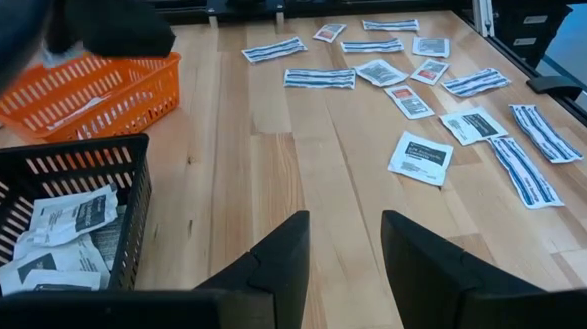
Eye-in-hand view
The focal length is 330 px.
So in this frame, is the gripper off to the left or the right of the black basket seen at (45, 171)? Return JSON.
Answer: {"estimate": "right"}
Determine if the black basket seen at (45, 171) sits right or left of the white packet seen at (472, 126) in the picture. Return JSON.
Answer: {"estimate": "left"}
